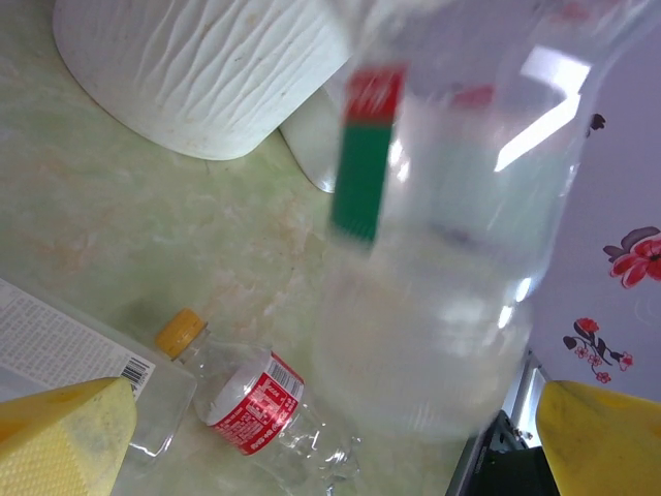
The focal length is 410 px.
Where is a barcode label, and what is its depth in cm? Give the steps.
Position in the image: (292, 384)
Edges: (269, 364), (302, 394)
Apparent span = √((302 − 269)² + (394 − 364)²) = 45 px
Physical span ≈ 2.9 cm
Distance = focal length × physical span / apparent span = 410 × 2.9 / 45 = 26.4 cm
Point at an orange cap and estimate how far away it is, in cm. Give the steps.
Position in the image: (184, 328)
Edges: (163, 350), (197, 314)
Apparent span = √((197 − 163)² + (350 − 314)²) = 50 px
Physical span ≈ 2.9 cm
Distance = focal length × physical span / apparent span = 410 × 2.9 / 50 = 23.8 cm
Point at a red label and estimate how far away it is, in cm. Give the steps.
Position in the image: (264, 410)
Edges: (233, 443), (293, 374)
Apparent span = √((293 − 233)² + (443 − 374)²) = 91 px
Physical span ≈ 5.5 cm
Distance = focal length × physical span / apparent span = 410 × 5.5 / 91 = 24.8 cm
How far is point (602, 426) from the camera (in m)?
0.075
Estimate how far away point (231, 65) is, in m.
0.304
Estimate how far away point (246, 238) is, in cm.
38.5
